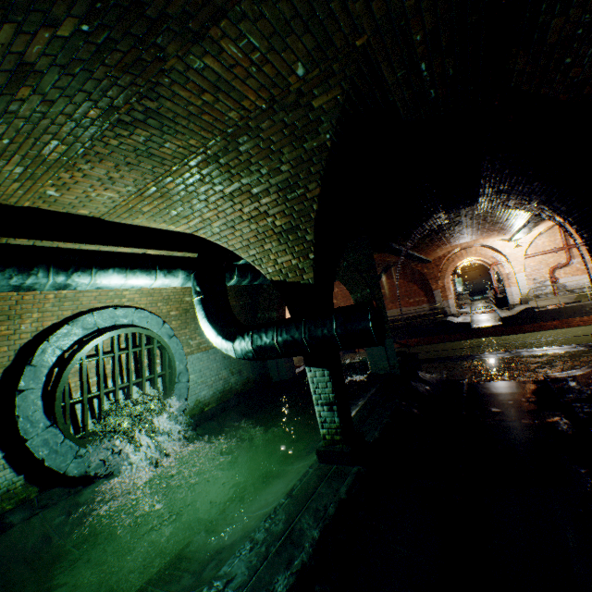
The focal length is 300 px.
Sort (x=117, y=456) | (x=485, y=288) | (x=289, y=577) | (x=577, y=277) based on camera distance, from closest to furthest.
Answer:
(x=289, y=577), (x=117, y=456), (x=577, y=277), (x=485, y=288)

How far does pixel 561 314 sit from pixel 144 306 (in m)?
20.8

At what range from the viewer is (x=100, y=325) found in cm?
618

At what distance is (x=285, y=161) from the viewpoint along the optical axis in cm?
343

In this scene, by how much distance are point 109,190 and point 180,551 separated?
4763 mm

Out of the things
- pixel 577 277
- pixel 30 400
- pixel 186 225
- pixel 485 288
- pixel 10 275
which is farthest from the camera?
pixel 485 288

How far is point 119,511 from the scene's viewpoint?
520 cm

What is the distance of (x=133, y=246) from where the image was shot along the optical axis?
552 cm

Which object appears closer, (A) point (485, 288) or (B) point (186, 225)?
(B) point (186, 225)

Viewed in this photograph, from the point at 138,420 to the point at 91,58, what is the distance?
23.2 ft

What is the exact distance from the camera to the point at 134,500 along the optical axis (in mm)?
5438

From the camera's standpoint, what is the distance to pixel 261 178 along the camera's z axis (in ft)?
12.0

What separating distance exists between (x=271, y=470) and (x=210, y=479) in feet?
4.57

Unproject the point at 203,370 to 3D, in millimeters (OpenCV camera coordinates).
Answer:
(-2726, 2183, 8680)

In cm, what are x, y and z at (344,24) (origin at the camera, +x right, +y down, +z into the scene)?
(35, -196, 214)

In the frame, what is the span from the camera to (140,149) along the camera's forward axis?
3023mm

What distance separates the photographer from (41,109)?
211 centimetres

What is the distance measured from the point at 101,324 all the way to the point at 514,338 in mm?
20824

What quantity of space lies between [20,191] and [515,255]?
23290mm

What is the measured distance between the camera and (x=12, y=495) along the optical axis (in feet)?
16.2

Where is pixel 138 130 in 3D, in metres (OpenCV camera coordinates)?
(-1.47, -1.54, 2.76)

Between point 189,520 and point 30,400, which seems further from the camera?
point 30,400

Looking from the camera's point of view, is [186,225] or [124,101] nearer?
[124,101]
